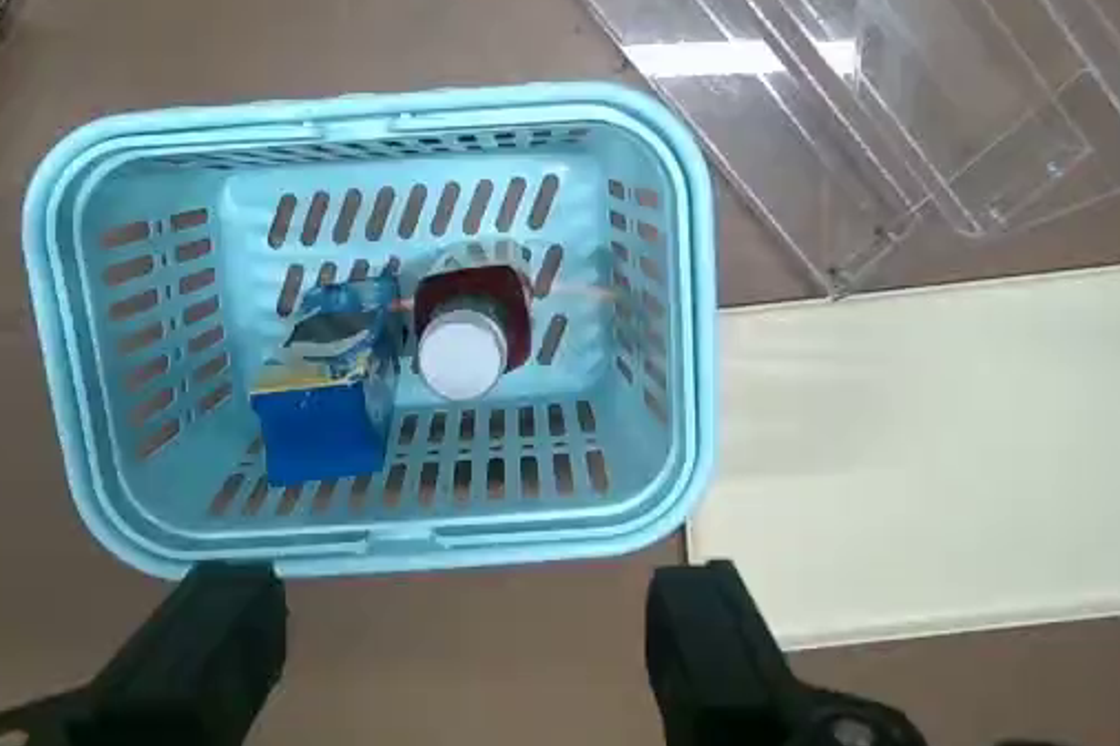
Q: check: width of the light blue shopping basket @ 364,129 < 40 cm?
A: yes
Q: Tell which is farther away: the cream tray @ 959,437 or the light blue shopping basket @ 364,129.
A: cream tray
Q: How far from the camera would you say the Oriental Leaf bottle @ 463,337 is in cm?
A: 38.1
